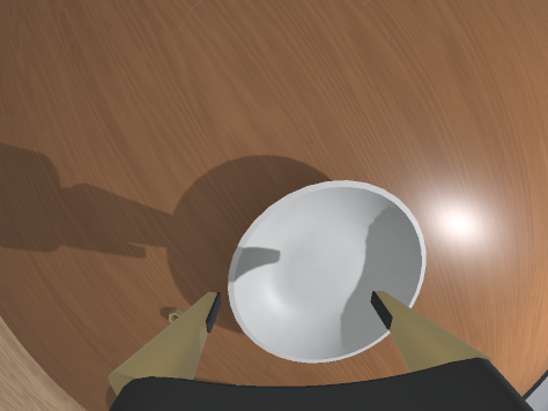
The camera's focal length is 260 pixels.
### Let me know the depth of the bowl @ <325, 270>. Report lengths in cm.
about 14.8cm

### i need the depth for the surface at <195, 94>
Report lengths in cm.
about 12.7cm

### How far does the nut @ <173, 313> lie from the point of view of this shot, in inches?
about 5.8in

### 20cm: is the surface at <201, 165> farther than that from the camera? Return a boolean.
false

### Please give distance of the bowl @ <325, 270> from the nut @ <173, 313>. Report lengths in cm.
about 9.9cm

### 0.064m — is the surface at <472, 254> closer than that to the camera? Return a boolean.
false

